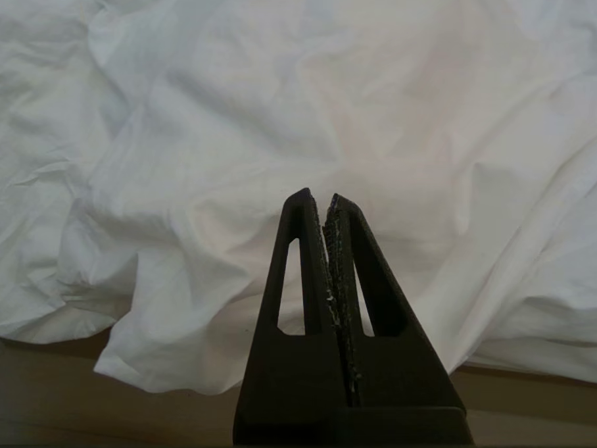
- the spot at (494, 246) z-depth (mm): 275
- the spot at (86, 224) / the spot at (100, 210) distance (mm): 53
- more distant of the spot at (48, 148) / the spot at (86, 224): spot at (48, 148)
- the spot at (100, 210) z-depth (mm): 222
